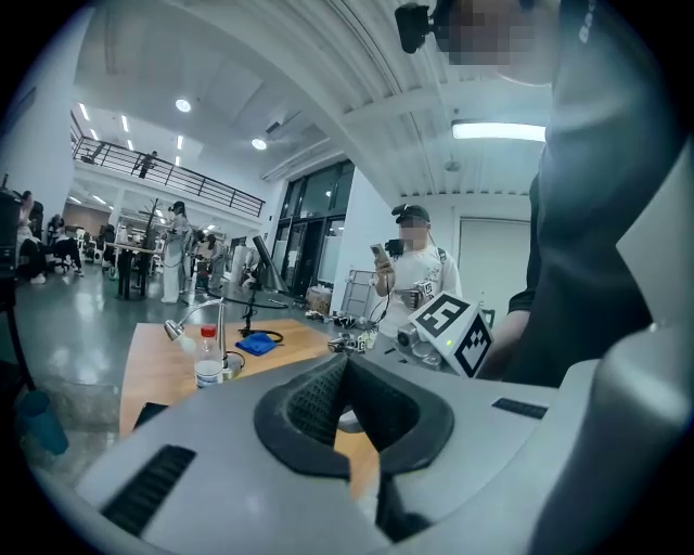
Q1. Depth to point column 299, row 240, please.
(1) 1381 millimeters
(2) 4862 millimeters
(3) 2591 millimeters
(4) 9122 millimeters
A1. (2)

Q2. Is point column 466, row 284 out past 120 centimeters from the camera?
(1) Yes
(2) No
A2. (1)

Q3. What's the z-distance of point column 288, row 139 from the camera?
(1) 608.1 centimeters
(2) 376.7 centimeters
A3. (2)

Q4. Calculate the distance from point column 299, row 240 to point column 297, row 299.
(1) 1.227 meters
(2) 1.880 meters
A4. (2)

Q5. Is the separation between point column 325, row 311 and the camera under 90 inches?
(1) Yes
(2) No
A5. (2)

